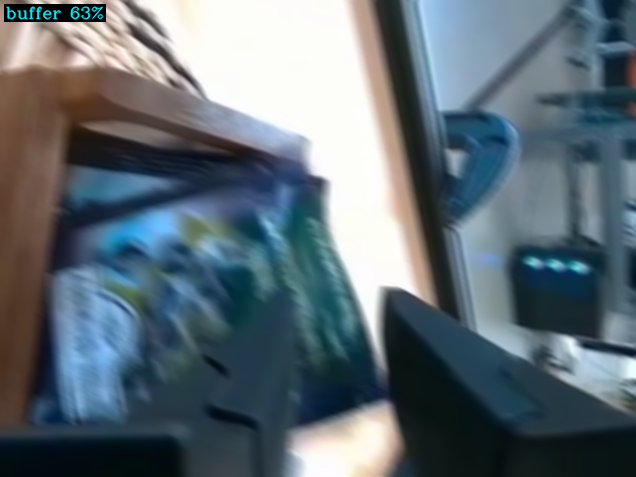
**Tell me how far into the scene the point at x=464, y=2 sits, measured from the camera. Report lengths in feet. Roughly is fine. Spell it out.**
eight feet

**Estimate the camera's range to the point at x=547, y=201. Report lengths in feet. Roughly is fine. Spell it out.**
twelve feet

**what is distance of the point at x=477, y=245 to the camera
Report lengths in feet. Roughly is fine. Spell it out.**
ten feet

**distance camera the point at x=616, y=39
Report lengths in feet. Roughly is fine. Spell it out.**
thirteen feet

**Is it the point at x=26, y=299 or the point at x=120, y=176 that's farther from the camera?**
the point at x=120, y=176

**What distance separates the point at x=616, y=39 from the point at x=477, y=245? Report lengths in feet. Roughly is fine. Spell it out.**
eight feet

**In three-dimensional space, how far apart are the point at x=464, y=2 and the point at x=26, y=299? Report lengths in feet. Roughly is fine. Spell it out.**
nine feet

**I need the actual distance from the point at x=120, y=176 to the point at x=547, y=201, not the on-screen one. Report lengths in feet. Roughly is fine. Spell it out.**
thirteen feet

